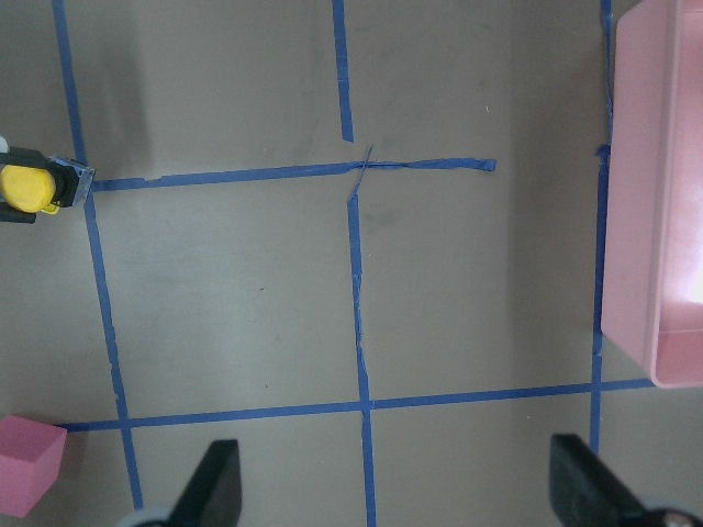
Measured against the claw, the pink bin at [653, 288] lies right.
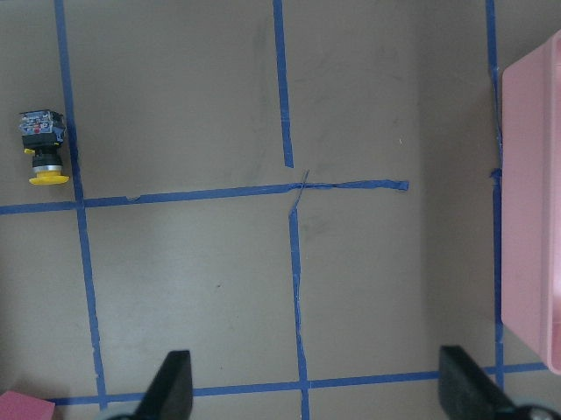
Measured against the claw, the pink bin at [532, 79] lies right.
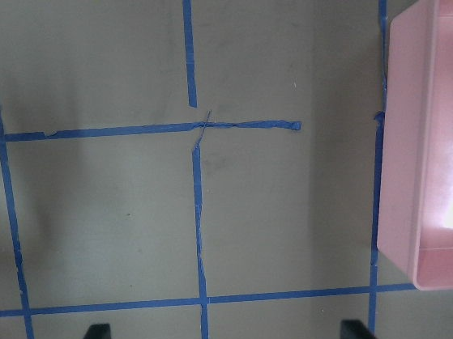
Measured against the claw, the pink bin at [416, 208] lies right.
